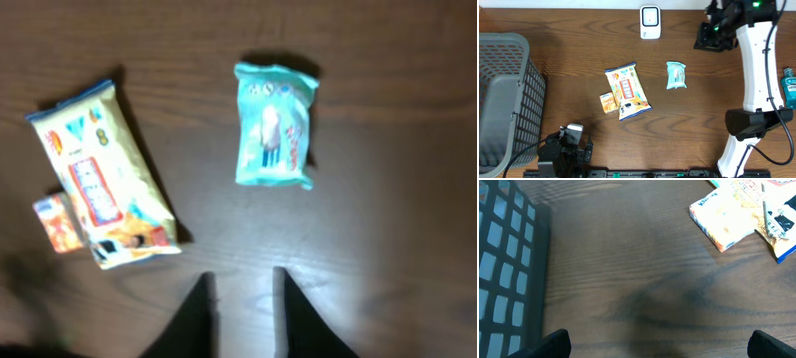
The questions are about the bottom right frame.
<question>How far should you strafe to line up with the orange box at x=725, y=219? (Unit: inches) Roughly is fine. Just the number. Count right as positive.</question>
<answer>3</answer>
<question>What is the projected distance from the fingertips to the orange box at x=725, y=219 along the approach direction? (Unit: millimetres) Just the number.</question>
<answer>166</answer>
